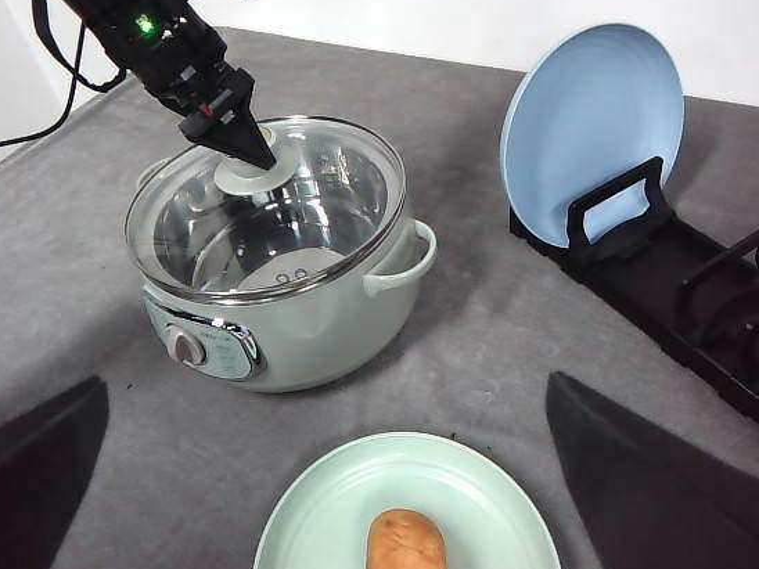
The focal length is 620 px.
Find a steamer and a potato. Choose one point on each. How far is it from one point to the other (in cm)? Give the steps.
Steamer: pixel (290, 316), depth: about 46.2 cm
Potato: pixel (406, 544), depth: about 39.6 cm
Offset across the image: about 15.6 cm
Depth offset = 46.2 - 39.6 = 6.6 cm
Total distance = sqrt(offset across the image^2 + depth offset^2) = sqrt(15.6^2 + 6.6^2) = 16.9 cm
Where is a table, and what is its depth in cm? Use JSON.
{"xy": [54, 274], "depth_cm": 72.1}
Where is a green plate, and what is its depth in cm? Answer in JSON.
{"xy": [316, 524], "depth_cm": 45.8}
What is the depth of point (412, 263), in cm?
51.0
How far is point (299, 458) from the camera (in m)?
0.51
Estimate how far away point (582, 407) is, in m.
0.10
